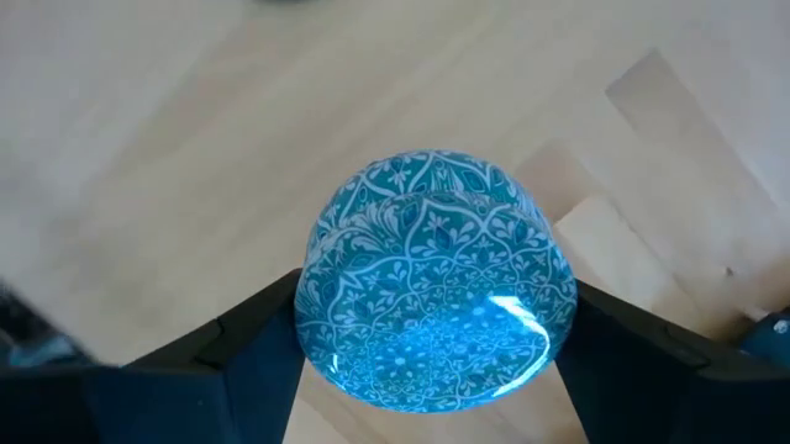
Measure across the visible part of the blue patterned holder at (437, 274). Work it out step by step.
True span: about 6.3 cm
Opposite edges: (407, 413), (471, 157)
Apparent span = sqrt((471 - 407)^2 + (413 - 157)^2) = 264 px
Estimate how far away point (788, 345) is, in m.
0.306
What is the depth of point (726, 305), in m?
0.334
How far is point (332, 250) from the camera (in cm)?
8.1
